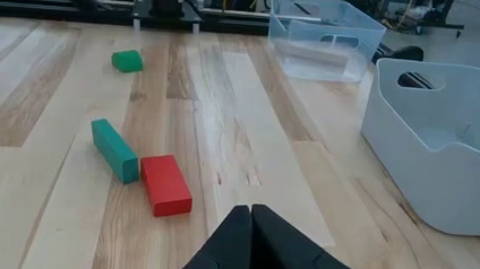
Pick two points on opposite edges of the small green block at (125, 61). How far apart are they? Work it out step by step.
Real size: about 4.0 cm
Opposite edges: (112, 63), (142, 60)
Apparent size = sqrt((142 - 112)^2 + (63 - 60)^2) = 30 px
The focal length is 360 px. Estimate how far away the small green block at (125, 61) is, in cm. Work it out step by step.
Distance = focal length * real size / apparent size = 360 * 4.0 / 30 = 48.0 cm
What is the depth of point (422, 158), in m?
0.299
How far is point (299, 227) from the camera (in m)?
0.291
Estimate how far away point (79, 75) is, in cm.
47.8
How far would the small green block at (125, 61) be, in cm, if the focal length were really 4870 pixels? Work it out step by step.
Distance = focal length * real size / apparent size = 4870 * 4.0 / 30 = 649.3 cm
